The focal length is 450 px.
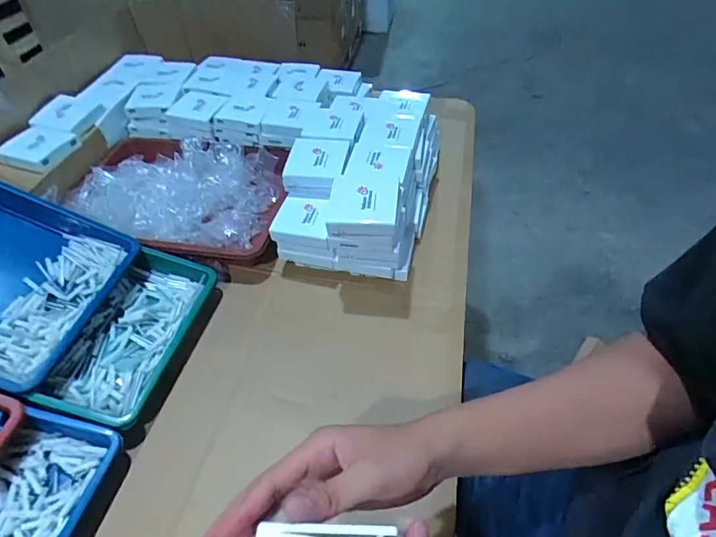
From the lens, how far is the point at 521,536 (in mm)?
418

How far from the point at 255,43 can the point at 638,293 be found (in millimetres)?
1492

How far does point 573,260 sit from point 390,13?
1.21 metres

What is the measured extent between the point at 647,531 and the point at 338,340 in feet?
1.24

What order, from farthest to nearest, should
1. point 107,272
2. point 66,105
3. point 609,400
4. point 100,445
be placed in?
point 66,105, point 107,272, point 100,445, point 609,400

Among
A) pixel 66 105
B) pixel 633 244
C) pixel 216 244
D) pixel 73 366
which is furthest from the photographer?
pixel 633 244

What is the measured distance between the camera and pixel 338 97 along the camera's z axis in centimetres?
80.7

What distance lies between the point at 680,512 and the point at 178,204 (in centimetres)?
66.8

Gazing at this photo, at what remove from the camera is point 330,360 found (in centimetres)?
57.6

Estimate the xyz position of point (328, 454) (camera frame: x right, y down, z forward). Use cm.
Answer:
(-2.1, 13.4, 32.3)

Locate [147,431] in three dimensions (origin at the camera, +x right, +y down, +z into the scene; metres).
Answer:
(-0.239, 0.185, 0.509)

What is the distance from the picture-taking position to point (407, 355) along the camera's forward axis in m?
0.58

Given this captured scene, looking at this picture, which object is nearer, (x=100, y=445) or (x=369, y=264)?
(x=100, y=445)

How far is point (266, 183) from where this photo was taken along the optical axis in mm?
767

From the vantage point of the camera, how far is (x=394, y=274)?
2.052 feet

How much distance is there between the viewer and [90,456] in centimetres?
47.1

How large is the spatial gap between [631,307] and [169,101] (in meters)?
1.56

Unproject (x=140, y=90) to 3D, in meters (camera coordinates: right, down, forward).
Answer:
(-0.391, -0.320, 0.807)

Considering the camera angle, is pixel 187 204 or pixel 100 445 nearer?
pixel 100 445

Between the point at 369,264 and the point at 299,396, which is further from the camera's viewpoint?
the point at 369,264

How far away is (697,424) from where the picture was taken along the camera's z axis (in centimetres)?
36.3

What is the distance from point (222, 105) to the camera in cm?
77.9

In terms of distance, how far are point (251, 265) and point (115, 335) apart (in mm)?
201
